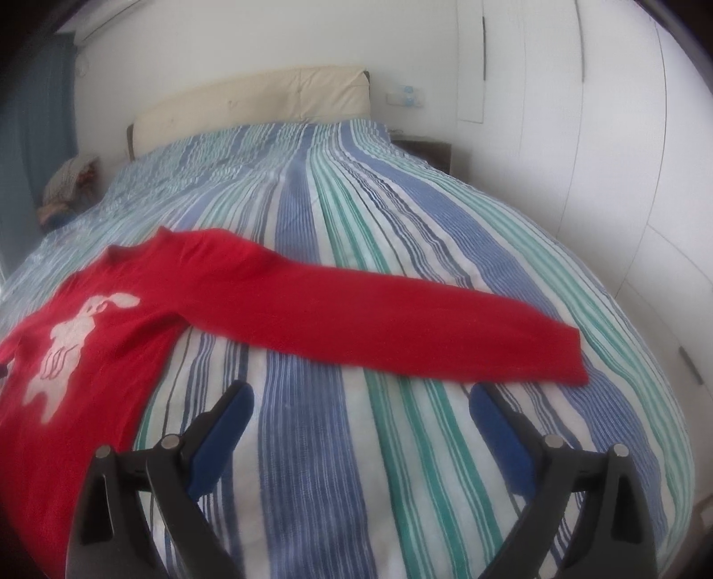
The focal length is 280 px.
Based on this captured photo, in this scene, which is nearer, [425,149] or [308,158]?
[308,158]

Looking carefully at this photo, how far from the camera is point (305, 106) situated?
129.6cm

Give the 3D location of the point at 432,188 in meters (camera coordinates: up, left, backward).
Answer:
(0.198, -0.125, -0.425)

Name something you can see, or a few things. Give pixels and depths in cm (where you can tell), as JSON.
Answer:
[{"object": "cream headboard", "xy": [254, 103], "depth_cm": 121.7}, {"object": "sweater", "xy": [103, 321]}]

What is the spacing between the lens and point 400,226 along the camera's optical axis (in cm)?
33.1

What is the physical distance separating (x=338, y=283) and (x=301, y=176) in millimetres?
455

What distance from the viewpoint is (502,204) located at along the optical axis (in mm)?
387

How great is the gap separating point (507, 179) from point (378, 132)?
2.430ft

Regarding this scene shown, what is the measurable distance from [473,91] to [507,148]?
0.569 m

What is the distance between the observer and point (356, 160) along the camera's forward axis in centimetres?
71.8

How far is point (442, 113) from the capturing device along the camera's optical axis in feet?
5.122

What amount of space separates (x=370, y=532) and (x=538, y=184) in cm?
138.1

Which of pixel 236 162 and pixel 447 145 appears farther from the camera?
pixel 447 145

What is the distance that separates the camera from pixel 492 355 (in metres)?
0.178

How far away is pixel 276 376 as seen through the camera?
0.177 m

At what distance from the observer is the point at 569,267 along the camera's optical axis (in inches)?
10.01

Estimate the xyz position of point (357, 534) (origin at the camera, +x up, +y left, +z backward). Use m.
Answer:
(-0.113, 0.001, -0.101)

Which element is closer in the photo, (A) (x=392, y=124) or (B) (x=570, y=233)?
(B) (x=570, y=233)
